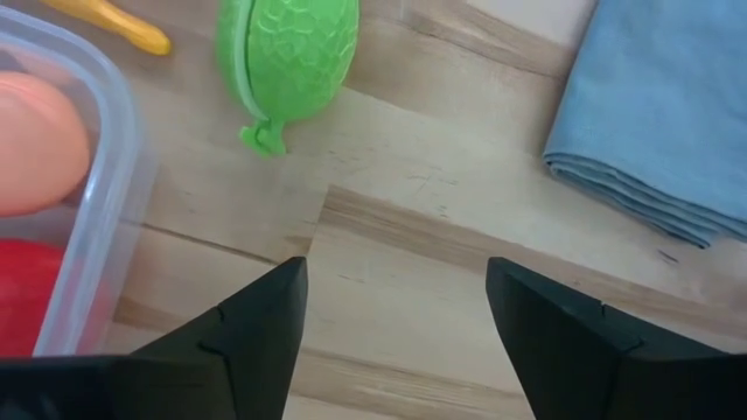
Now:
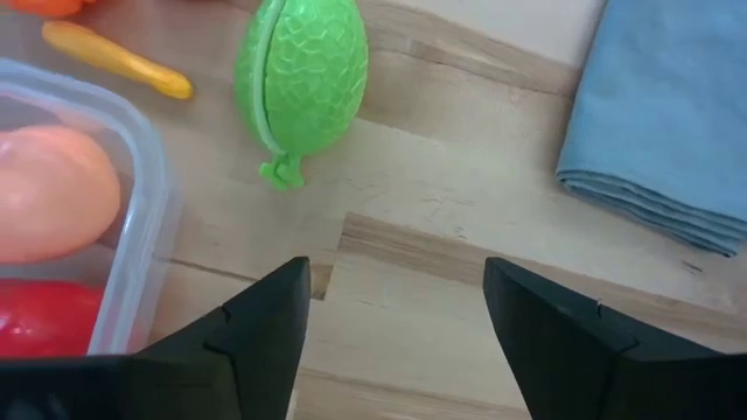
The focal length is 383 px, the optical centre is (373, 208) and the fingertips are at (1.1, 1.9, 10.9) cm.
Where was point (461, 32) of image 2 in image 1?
[456, 4]
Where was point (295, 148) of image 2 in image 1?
[278, 114]
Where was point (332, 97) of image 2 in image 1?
[318, 60]
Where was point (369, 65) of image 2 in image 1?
[359, 31]
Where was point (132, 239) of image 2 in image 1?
[96, 200]
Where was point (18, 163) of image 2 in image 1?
out of view
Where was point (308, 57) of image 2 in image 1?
[295, 16]
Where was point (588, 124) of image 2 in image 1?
[580, 107]
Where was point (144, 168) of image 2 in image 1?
[112, 124]
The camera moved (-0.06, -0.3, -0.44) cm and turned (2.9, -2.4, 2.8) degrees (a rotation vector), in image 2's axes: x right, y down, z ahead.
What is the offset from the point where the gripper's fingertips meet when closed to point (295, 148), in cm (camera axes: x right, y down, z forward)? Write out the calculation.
Same point in image 1: (278, 114)
Lens distortion: small
Without the rotation = (278, 114) rotated by (-2.9, 2.4, -2.8) degrees = (292, 139)
Parallax in y = 139 − 148 = -9 px, too small to triangulate
Depth ≈ 15.0 cm
Right of the camera = (x − centre x) × depth / focal length = (295 − 373) × 15.0 / 383 = -3.1 cm
Down from the camera = (y − centre y) × depth / focal length = (148 − 208) × 15.0 / 383 = -2.3 cm
Offset = (right, down, depth) − fingertips = (-3.1, -2.3, 15.0) − (1.1, 1.9, 10.9) = (-4.2, -4.2, 4.1) cm
Between the fingers? no
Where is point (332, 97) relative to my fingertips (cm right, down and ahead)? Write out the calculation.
Same point in image 1: (318, 60)
Lens distortion: small, but the parallax is too slight for a reliable depth
Depth ≈ 14.2 cm
Right of the camera = (x − centre x) × depth / focal length = (332 − 373) × 14.2 / 383 = -1.5 cm
Down from the camera = (y − centre y) × depth / focal length = (97 − 208) × 14.2 / 383 = -4.1 cm
Offset = (right, down, depth) − fingertips = (-1.5, -4.1, 14.2) − (1.1, 1.9, 10.9) = (-2.6, -6.0, 3.3) cm
Between the fingers? no
